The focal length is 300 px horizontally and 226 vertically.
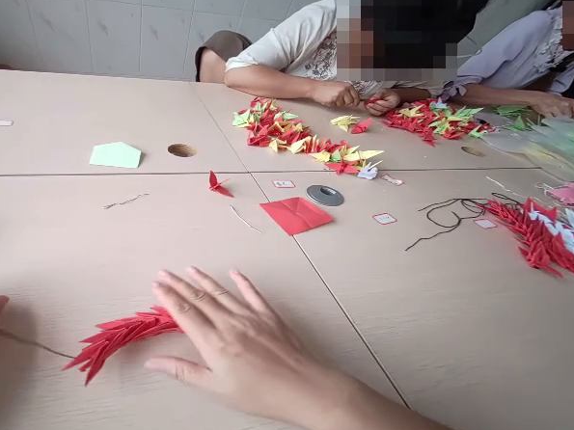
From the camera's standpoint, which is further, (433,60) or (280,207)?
(433,60)

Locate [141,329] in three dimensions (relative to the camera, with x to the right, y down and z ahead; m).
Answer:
(-0.124, 0.134, 0.240)

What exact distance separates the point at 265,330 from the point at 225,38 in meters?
1.001

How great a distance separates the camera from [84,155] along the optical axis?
41.9cm

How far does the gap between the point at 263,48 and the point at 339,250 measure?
714 mm

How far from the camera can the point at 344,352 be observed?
1.084 ft

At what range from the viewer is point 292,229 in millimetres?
453

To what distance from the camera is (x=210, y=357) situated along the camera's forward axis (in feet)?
0.688

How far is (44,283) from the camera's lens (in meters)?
0.254

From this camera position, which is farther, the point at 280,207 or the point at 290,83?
the point at 290,83

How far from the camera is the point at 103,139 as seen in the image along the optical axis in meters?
0.467

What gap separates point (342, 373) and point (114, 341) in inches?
6.89

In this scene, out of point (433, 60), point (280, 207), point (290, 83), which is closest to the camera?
point (280, 207)

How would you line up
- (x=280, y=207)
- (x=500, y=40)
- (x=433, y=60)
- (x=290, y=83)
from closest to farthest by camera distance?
(x=280, y=207)
(x=433, y=60)
(x=290, y=83)
(x=500, y=40)

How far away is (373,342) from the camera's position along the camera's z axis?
0.357m

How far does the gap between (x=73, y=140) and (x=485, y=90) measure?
134.8cm

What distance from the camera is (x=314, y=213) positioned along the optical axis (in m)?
0.496

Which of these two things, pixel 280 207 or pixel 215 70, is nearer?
pixel 280 207

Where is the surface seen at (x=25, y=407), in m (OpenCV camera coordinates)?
(-0.189, 0.192, 0.175)

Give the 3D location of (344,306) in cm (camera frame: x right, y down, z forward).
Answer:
(6.0, 13.8, 38.1)

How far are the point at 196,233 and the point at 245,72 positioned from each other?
0.701 meters

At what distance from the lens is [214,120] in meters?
0.664

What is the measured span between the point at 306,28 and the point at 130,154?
658 mm
